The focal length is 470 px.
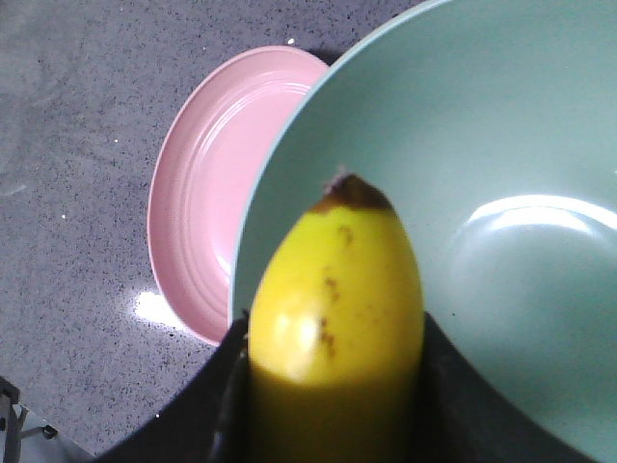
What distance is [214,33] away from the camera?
414 millimetres

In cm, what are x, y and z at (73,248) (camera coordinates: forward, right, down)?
(50.5, -25.3, 2.9)

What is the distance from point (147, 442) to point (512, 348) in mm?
186

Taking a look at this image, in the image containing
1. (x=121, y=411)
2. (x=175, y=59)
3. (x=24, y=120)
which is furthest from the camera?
(x=24, y=120)

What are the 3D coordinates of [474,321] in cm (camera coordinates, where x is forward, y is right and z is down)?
(22.5, 7.7, 4.7)

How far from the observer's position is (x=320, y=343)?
81mm

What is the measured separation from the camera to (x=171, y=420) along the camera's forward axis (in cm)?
7.1

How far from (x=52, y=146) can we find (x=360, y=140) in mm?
515

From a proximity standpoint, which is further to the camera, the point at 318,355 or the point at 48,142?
the point at 48,142

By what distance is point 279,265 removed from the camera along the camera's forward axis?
9.3 cm

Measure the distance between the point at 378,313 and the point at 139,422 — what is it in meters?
0.363

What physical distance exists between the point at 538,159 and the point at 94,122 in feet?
1.560

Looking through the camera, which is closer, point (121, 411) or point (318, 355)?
point (318, 355)

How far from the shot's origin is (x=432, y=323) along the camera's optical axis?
9.9cm

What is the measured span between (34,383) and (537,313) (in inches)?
20.08

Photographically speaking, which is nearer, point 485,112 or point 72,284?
point 485,112

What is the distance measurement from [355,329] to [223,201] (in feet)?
0.940

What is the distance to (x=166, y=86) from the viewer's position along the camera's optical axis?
44.7 cm

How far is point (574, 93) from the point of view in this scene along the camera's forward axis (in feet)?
0.577

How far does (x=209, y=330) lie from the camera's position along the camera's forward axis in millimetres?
319

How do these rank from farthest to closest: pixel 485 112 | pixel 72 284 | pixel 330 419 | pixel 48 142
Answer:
pixel 48 142 → pixel 72 284 → pixel 485 112 → pixel 330 419

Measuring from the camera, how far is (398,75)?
0.612ft

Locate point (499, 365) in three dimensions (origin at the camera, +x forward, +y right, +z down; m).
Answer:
(0.214, 0.084, 0.065)
